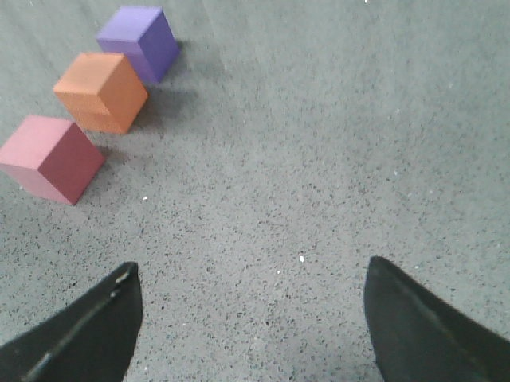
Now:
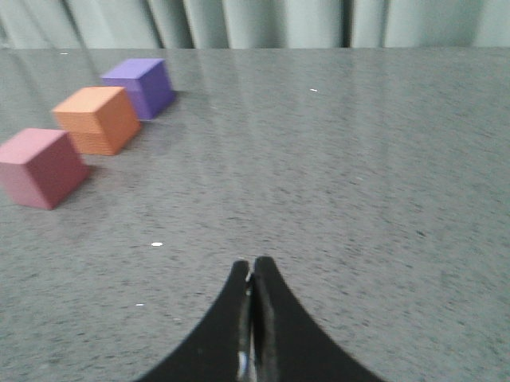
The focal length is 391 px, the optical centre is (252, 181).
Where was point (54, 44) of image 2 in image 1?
out of view
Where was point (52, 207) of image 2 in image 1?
[74, 202]
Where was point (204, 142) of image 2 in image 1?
[221, 117]
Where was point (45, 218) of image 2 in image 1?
[69, 215]
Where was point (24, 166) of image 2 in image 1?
[39, 170]
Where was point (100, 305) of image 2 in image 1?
[146, 323]
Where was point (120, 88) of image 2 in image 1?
[121, 57]
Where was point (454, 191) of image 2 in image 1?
[496, 194]
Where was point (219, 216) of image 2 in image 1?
[250, 218]
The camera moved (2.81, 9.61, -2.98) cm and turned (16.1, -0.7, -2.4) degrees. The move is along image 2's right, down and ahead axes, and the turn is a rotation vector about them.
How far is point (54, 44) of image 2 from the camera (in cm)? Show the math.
Same point in image 1: out of view, so can't triangulate
Depth by eye ≈ 87.4 cm
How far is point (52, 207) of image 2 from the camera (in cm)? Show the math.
Same point in image 1: (74, 202)
Lens distortion: small
Corrected for the turn = (74, 202) rotated by (-16.1, 0.7, 2.4) degrees = (67, 308)
Disparity in y = 308 - 207 = 101 px
Pixels from centre = 308 - 181 = 127 px
Depth = (focal length × move down - pixels from centre × move ahead) / disparity = (391 × 9.61 - 127 × (-2.98)) / 101 = (3757.51 - (-378.46)) / 101 = 4135.97 / 101 = 41.0 cm
